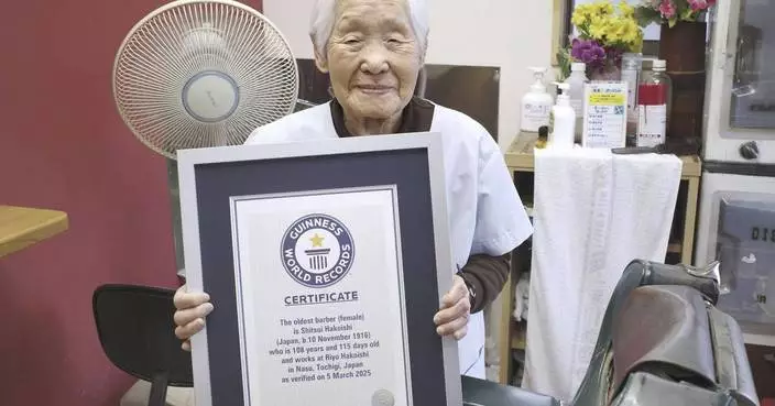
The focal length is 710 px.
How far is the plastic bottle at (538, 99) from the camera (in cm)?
236.9
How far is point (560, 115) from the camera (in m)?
2.064
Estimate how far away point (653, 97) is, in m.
2.016
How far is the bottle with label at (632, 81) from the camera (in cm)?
211.7
